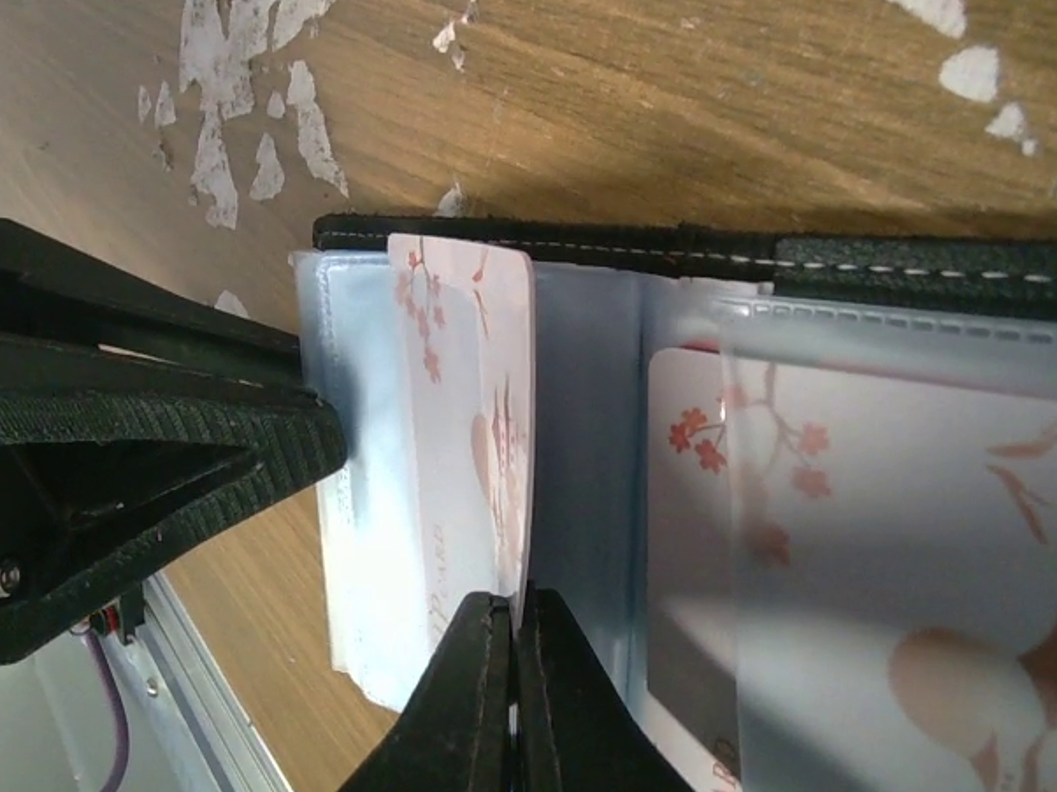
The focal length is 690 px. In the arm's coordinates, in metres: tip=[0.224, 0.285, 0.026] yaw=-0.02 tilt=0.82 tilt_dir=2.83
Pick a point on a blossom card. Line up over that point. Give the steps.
Blossom card: at (464, 294)
Spot straight below the gripper: (597, 582)
Error right in the picture ≈ -0.013 m
Error up in the picture ≈ 0.045 m
Picture right, in the arm's axes = (cos(yaw), sin(yaw)) = (cos(-0.02), sin(-0.02)) = (1.000, -0.020)
Picture up, in the arm's axes = (-sin(yaw), cos(yaw)) = (0.020, 1.000)
Move = error right × picture right + error up × picture up = -0.013 × (1.000, -0.020) + 0.045 × (0.020, 1.000) = (-0.012, 0.045) m
New position = tip + move = (0.224, 0.285) + (-0.012, 0.045) = (0.212, 0.330) m
Length of the move = √((-0.012)² + 0.045²) = 0.047 m
Already lined up (within 0.02 m)? 0.047 ≥ 0.02, so no
